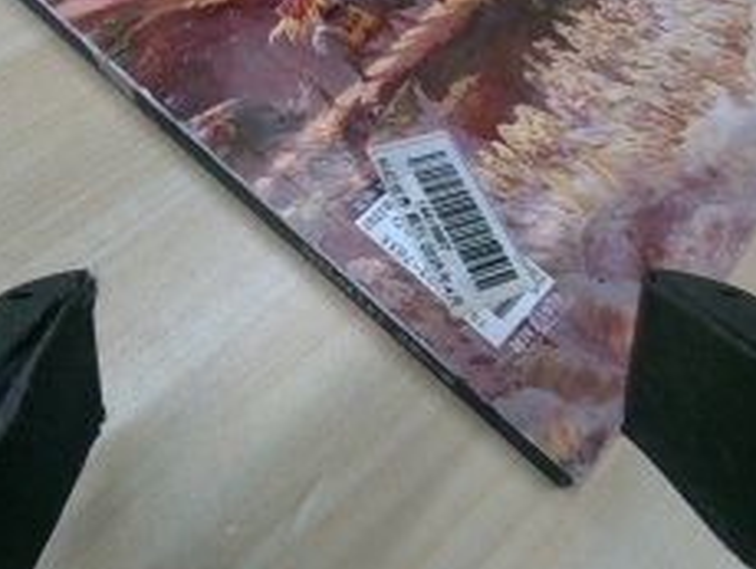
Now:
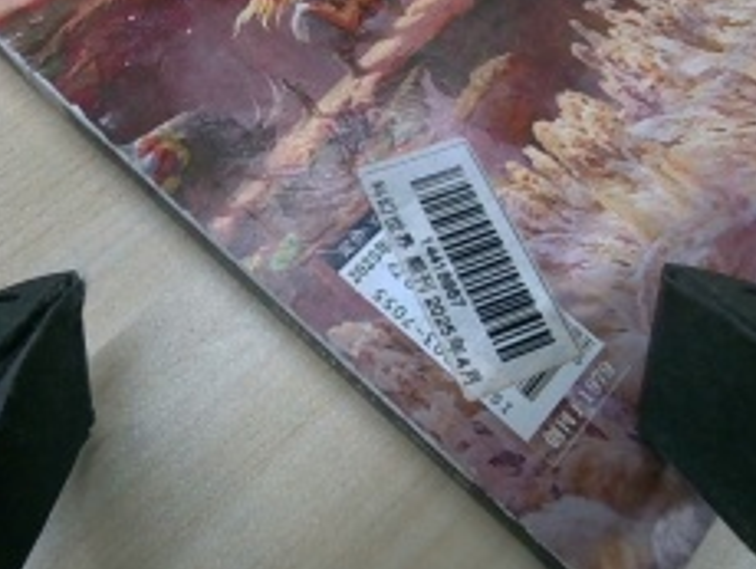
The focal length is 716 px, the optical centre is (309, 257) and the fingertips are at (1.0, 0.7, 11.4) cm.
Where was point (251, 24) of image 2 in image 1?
[281, 38]
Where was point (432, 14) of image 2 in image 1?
[420, 41]
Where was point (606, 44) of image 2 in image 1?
[550, 73]
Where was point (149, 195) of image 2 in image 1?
[202, 161]
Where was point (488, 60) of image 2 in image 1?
[462, 78]
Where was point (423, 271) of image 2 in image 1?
[418, 223]
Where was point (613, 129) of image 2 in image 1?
[555, 134]
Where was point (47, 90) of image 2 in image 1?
[119, 75]
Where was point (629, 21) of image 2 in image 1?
[566, 58]
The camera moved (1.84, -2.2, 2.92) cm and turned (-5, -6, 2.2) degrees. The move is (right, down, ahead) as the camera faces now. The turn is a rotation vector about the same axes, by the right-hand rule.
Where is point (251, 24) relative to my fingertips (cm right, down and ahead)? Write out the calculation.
Match in image 1: (281, 38)
Lens distortion: small
Without the rotation = (281, 38) rotated by (5, 6, -2.2) degrees = (346, -33)
Parallax in x = 346 − 251 = 95 px
Pixels from centre = 346 − 309 = 37 px
Depth = (focal length × move right − pixels from centre × move ahead) / parallax = (716 × 1.84 − 37 × 2.92) / 95 = (1317.44 − 108.04) / 95 = 1209.4 / 95 = 12.7 cm
Right of the camera = (x − centre x) × depth / focal length = (251 − 309) × 12.7 / 716 = -1.0 cm
Down from the camera = (y − centre y) × depth / focal length = (24 − 257) × 12.7 / 716 = -4.1 cm
Offset = (right, down, depth) − fingertips = (-1.0, -4.1, 12.7) − (1.0, 0.7, 11.4) = (-2.0, -4.8, 1.3) cm
Between the fingers? no
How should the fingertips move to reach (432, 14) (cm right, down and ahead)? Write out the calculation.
Match in image 1: (420, 41)
Lens distortion: small
Without the rotation = (420, 41) rotated by (5, 6, -2.2) degrees = (493, -41)
Parallax in x = 493 − 432 = 61 px
Pixels from centre = 493 − 309 = 184 px
Depth = (focal length × move right − pixels from centre × move ahead) / parallax = (716 × 1.84 − 184 × 2.92) / 61 = (1317.44 − 537.28) / 61 = 780.16 / 61 = 12.8 cm
Right of the camera = (x − centre x) × depth / focal length = (432 − 309) × 12.8 / 716 = 2.2 cm
Down from the camera = (y − centre y) × depth / focal length = (14 − 257) × 12.8 / 716 = -4.3 cm
Offset = (right, down, depth) − fingertips = (2.2, -4.3, 12.8) − (1.0, 0.7, 11.4) = (1.2, -5.0, 1.4) cm
Between the fingers? no
